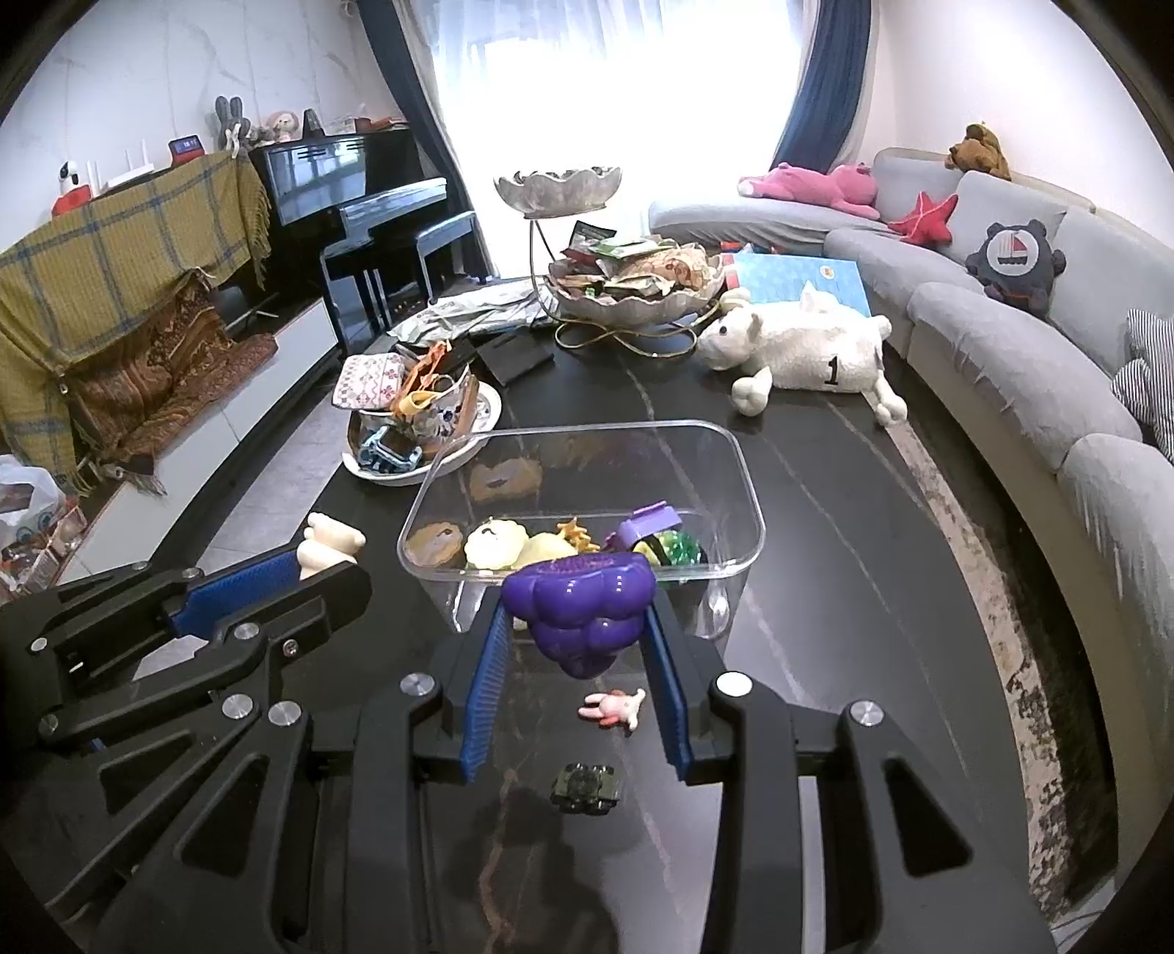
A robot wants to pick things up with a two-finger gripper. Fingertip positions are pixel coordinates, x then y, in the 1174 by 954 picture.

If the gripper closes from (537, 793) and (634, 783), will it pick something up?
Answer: Yes

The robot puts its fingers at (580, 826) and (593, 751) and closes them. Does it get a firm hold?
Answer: Yes

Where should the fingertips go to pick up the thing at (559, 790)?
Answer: [[583, 825], [586, 750]]

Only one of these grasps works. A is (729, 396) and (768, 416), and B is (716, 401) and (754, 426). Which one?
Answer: A

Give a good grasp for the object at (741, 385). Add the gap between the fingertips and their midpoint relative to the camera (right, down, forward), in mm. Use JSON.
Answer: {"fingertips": [[726, 402], [771, 407]], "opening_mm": 56, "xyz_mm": [204, -86, 497]}

